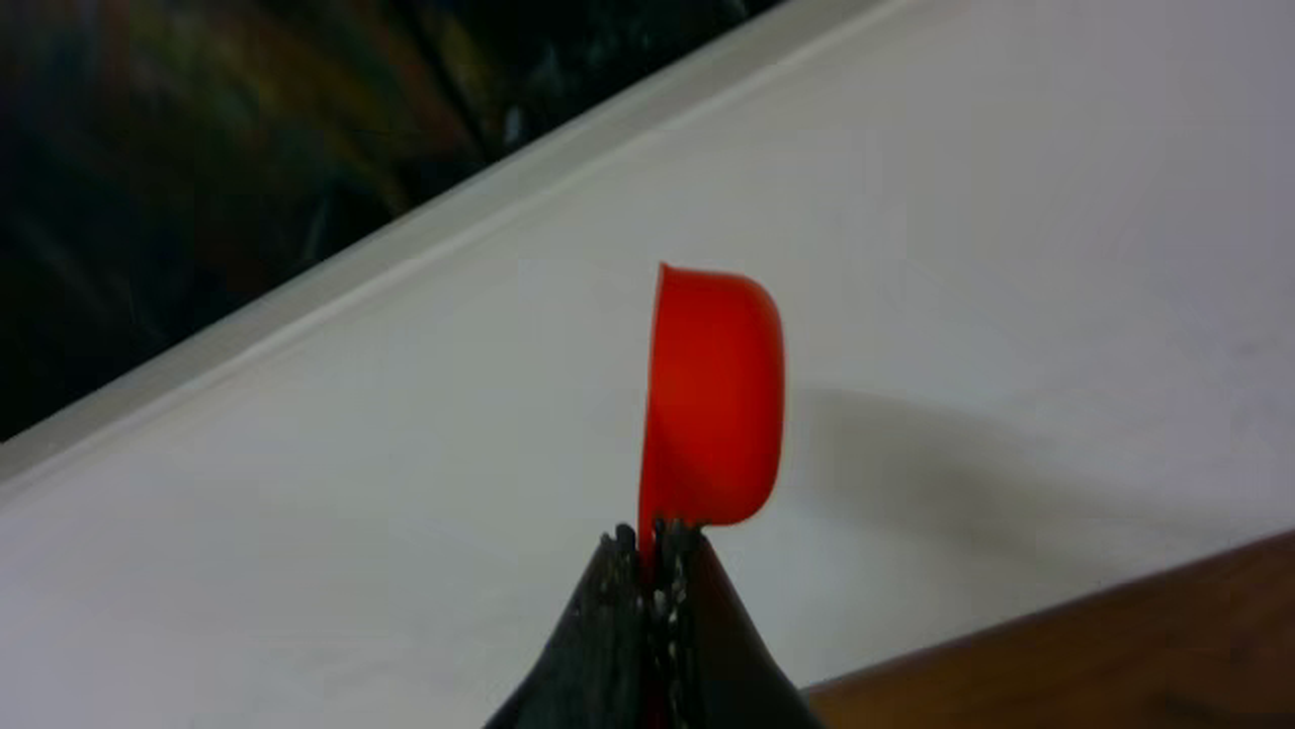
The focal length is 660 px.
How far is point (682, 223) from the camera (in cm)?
31.8
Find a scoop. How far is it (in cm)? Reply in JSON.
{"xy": [713, 442], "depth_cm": 10.4}
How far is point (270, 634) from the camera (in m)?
0.43
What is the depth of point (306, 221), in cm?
161.0
